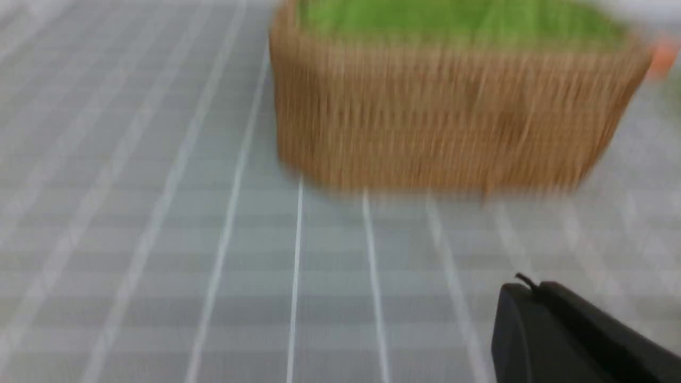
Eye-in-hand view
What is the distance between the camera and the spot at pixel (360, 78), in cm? 29.6
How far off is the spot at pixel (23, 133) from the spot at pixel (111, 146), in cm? 7.3
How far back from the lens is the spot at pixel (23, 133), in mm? 374
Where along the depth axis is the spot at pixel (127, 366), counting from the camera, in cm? 23.3
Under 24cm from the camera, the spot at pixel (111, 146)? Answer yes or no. No
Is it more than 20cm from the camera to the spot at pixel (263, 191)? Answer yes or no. Yes
